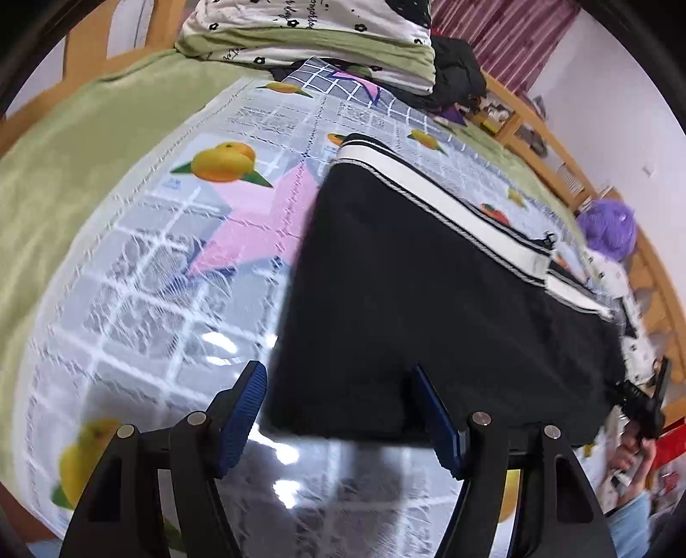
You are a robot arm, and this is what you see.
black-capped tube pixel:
not in the image
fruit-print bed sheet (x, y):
(171, 257)
